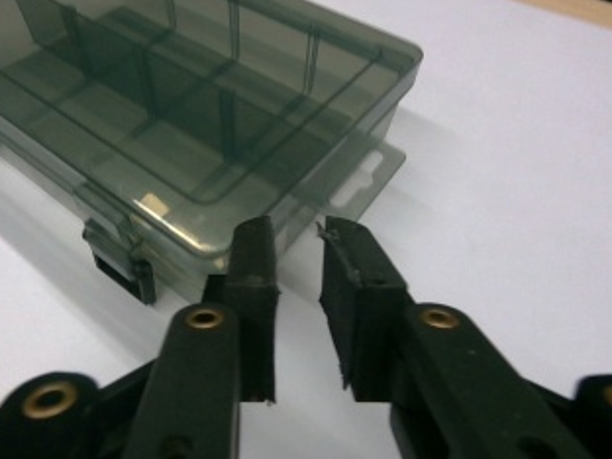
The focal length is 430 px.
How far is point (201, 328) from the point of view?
6.6 centimetres

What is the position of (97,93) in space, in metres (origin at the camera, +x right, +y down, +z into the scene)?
(-0.108, -0.071, 0.210)

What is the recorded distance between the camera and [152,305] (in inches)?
5.96

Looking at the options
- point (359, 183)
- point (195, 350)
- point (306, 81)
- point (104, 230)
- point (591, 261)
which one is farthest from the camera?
point (306, 81)

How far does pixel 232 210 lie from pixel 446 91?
0.17 m

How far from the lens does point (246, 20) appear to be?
21.6 centimetres

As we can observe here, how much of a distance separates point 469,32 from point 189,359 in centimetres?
28.4

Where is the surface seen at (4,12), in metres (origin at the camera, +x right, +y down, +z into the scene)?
(-0.154, -0.111, 0.202)

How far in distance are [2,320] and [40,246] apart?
0.03 meters

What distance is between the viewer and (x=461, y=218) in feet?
0.62

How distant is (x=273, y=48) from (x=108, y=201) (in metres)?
0.14

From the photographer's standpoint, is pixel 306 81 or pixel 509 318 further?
pixel 306 81

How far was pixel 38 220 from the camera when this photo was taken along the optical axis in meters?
0.17

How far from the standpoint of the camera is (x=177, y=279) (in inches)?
5.43

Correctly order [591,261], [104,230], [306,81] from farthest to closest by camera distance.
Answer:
[306,81] → [591,261] → [104,230]

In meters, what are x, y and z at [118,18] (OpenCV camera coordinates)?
(-0.116, -0.131, 0.252)

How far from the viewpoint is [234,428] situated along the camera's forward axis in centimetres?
5.1

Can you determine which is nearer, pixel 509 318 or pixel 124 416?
pixel 124 416

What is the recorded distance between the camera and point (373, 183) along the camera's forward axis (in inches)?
5.92

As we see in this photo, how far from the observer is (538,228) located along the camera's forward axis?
0.19 metres

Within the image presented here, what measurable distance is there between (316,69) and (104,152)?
0.406 ft

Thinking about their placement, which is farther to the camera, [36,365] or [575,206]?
[575,206]

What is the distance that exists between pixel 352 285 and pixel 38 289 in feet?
0.43
